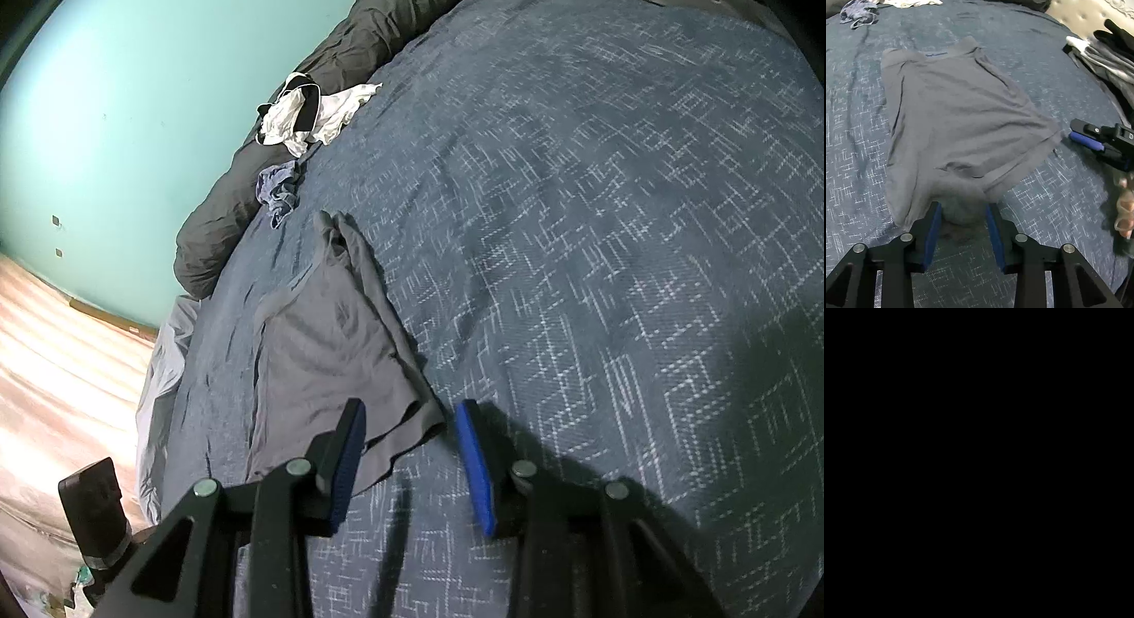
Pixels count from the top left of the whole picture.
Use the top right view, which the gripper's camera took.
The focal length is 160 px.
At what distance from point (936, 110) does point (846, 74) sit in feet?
0.56

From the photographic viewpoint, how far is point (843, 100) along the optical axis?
0.15 m

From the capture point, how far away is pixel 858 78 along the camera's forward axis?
0.17m

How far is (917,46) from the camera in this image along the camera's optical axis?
239 millimetres

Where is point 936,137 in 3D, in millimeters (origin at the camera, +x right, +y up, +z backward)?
(-46, 18, -171)

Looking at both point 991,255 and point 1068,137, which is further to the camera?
point 1068,137

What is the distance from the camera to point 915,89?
19.0cm

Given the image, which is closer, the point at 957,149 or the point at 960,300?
the point at 960,300

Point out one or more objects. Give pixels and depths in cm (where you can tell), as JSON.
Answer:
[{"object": "crumpled blue garment", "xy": [859, 11]}, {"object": "cream headboard", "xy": [1103, 6]}, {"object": "grey T-shirt", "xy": [960, 112], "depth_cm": 19.3}]

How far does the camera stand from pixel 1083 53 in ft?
1.19

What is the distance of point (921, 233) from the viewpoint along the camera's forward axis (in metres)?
0.08

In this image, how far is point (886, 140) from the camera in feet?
0.51

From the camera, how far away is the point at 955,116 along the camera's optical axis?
189 mm

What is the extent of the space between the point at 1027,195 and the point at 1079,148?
0.442 ft

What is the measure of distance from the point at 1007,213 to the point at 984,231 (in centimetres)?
3.2

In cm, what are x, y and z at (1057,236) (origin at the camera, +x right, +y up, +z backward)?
(9.0, -9.1, -15.4)

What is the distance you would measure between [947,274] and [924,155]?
118 mm

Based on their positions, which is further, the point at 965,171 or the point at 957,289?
the point at 965,171
